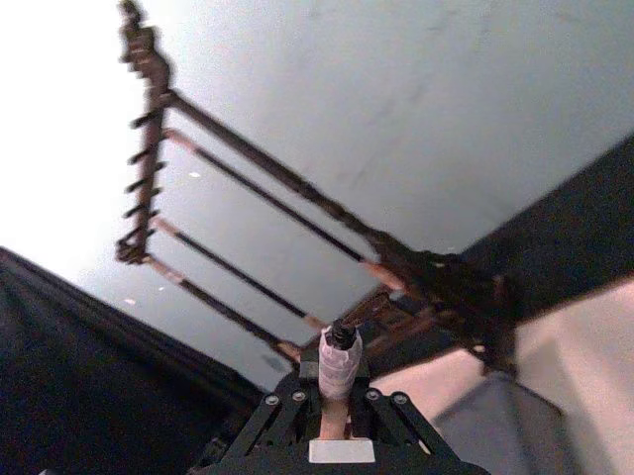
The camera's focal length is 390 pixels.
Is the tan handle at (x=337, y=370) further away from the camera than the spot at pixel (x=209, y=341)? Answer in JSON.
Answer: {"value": false}
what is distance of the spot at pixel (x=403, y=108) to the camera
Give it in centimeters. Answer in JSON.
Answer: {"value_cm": 39.3}
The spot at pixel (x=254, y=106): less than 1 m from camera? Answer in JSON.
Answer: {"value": true}
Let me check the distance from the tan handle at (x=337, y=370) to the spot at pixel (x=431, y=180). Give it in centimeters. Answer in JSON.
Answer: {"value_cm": 34.6}
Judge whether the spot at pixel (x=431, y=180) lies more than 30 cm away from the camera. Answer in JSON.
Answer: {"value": true}
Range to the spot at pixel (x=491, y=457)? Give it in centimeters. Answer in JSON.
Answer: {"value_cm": 20.1}
